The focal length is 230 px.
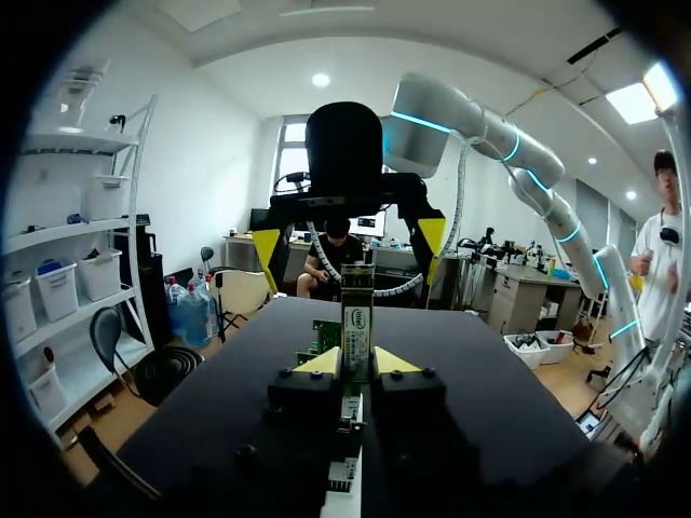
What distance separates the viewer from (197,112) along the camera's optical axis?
156.7 cm

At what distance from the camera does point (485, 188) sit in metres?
2.749

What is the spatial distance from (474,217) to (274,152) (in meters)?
3.106

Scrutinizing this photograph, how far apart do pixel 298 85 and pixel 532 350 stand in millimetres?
3586

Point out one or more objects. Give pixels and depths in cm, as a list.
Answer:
- optical module (356, 315): 10.7 cm

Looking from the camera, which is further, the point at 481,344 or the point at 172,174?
the point at 172,174

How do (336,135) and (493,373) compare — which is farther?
(493,373)

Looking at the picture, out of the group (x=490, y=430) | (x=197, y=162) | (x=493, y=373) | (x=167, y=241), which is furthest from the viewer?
(x=197, y=162)

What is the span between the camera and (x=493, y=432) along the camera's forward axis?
22.4 centimetres

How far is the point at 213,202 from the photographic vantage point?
2.270m

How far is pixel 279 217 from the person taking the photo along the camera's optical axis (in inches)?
7.54

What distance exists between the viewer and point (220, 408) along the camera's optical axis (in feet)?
0.785

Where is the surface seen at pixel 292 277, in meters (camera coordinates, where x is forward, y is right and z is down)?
(3.109, -0.899, 0.197)

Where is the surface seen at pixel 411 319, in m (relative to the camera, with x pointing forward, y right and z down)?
(0.642, 0.165, 0.165)

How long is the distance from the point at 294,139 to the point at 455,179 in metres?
2.476

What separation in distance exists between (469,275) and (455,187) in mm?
1281

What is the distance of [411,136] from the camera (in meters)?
0.277

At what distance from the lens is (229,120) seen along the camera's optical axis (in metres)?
2.133
